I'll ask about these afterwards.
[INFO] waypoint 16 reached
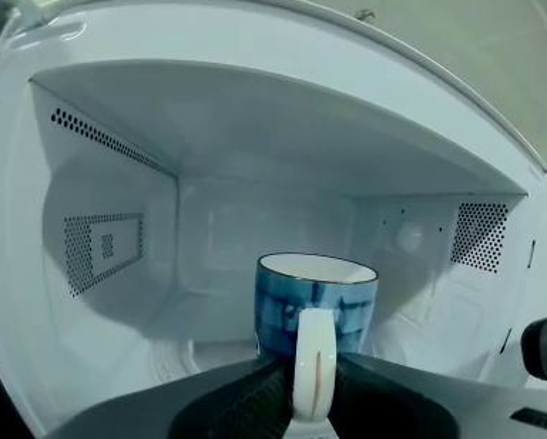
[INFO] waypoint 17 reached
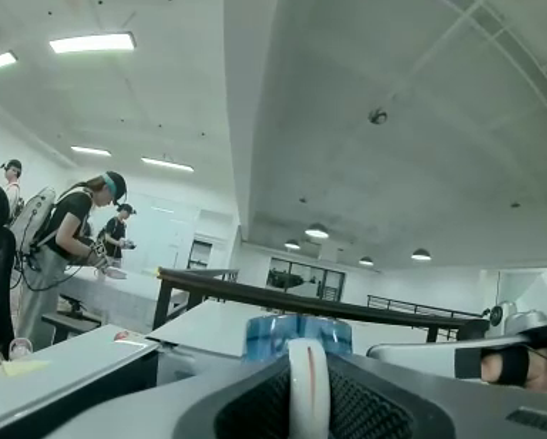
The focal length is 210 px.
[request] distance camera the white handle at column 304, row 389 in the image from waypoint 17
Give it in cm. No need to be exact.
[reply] 8
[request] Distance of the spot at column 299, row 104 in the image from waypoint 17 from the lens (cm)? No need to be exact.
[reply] 292
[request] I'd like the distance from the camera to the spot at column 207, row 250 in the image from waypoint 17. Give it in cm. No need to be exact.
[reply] 518
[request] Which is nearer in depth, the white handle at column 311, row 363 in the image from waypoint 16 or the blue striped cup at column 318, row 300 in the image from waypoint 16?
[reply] white handle
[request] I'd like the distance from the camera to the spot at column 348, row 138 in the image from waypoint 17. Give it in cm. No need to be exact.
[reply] 328
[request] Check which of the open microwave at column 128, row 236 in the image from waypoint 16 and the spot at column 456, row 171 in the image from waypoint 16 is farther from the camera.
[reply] open microwave at column 128, row 236 in the image from waypoint 16
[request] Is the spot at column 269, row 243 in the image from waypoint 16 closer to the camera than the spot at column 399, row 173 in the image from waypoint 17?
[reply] yep
